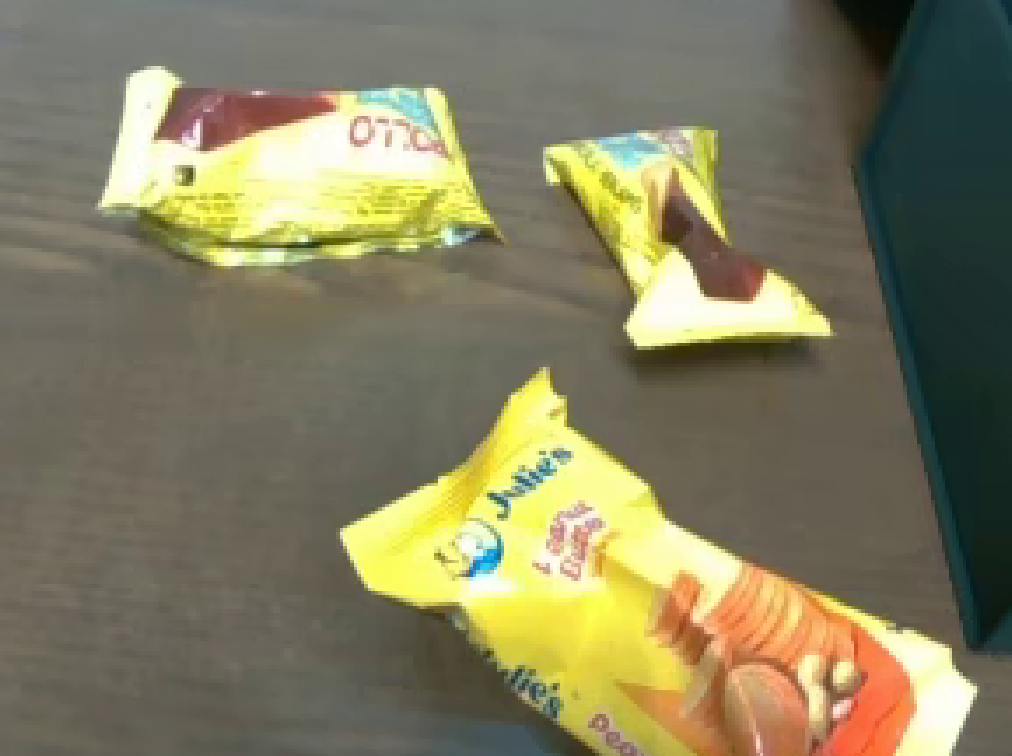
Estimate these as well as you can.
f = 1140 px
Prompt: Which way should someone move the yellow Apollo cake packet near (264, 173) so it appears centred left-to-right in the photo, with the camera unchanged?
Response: right

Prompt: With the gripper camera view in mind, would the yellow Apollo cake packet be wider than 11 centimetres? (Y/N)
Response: N

